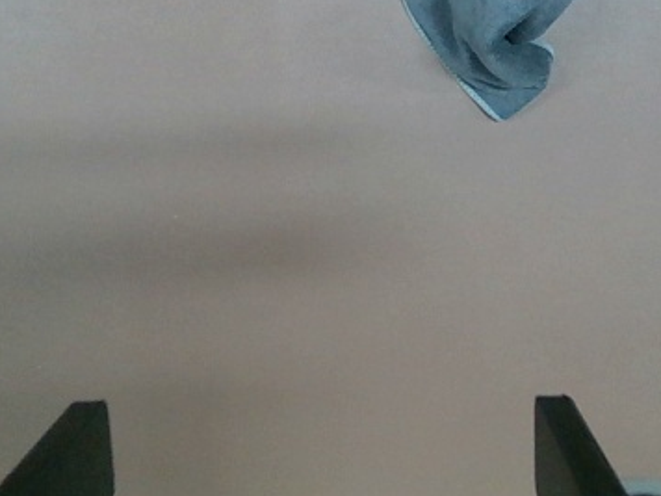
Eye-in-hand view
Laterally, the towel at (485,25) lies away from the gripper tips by 0.096 metres to the right.
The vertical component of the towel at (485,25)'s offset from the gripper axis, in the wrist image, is 0.104 metres up.
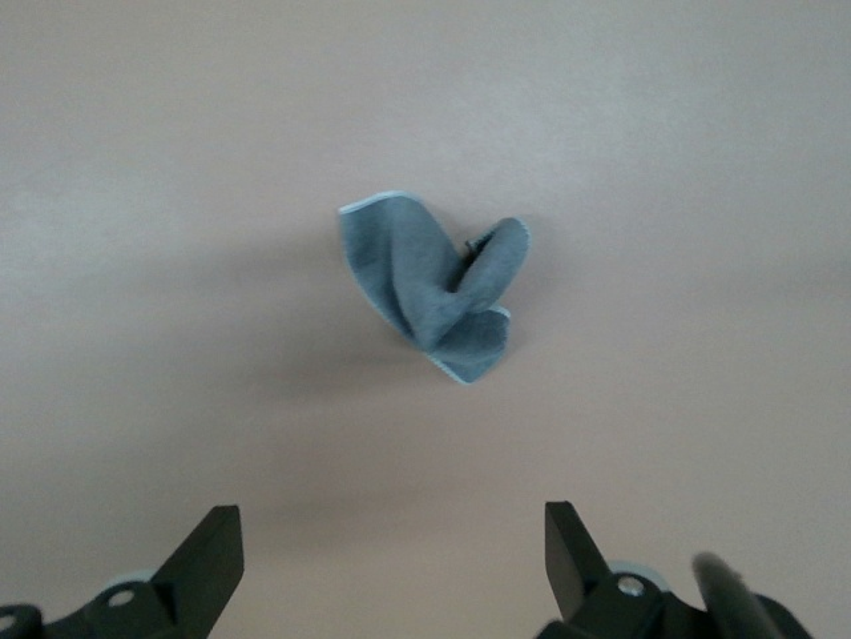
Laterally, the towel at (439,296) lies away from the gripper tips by 0.020 metres to the right.
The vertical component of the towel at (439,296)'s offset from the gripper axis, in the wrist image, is 0.055 metres up.
